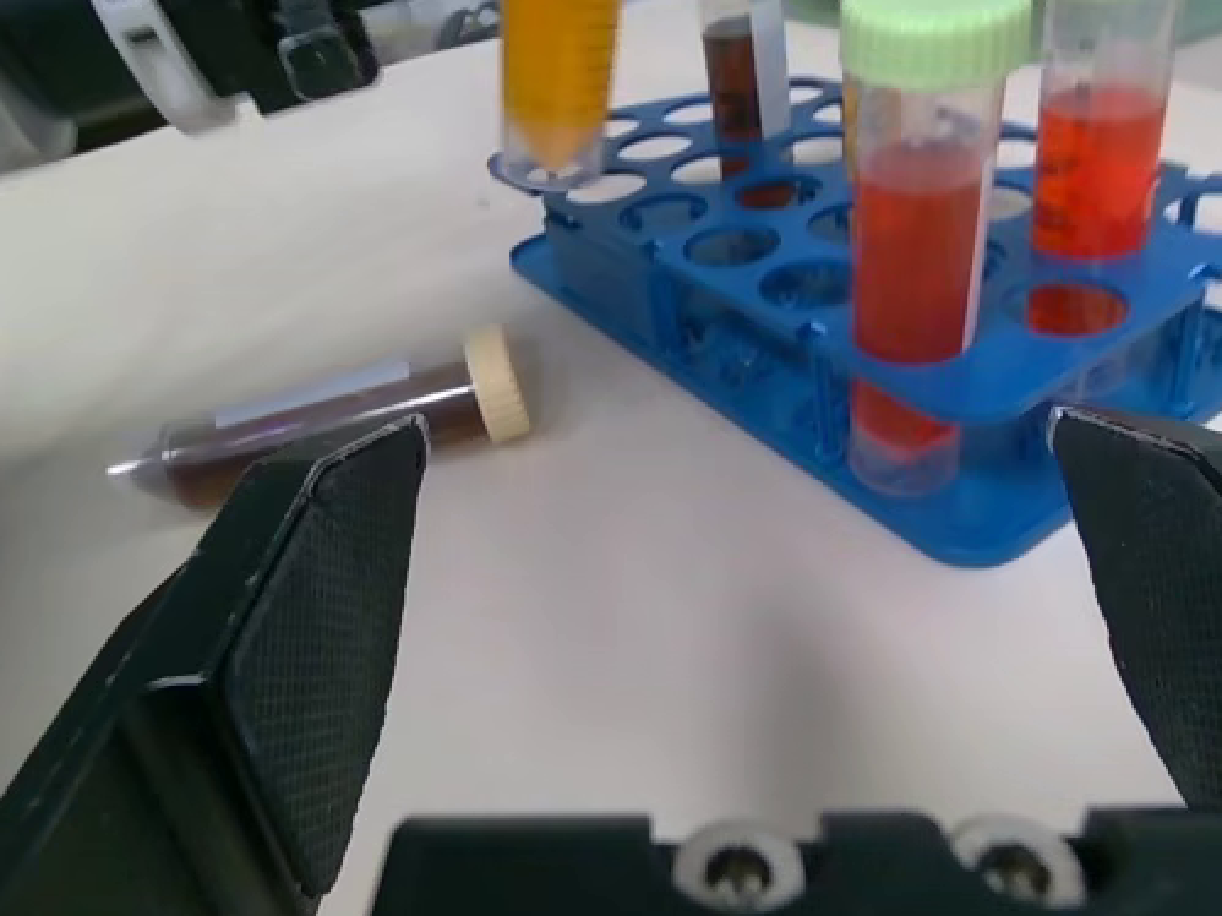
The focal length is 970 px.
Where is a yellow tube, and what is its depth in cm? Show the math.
Pixel: (559, 1)
Edges: (503, 37), (612, 47)
Apparent size = √((612 - 503)² + (47 - 37)²) = 109 px
Real size ≈ 2.5 cm
Distance from the camera = focal length · real size / apparent size = 970 · 2.5 / 109 = 22.2 cm
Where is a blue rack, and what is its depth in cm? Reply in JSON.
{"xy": [723, 287], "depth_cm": 24.6}
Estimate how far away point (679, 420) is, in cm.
27.7
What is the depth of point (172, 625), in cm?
6.2
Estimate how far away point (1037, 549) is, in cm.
21.7
